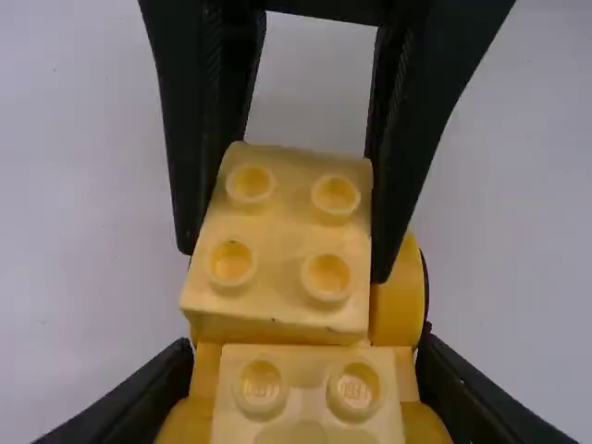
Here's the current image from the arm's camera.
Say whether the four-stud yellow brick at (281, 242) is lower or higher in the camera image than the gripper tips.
Higher
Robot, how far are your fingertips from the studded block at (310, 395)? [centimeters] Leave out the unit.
3.7
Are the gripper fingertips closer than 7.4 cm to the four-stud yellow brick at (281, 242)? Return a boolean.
True
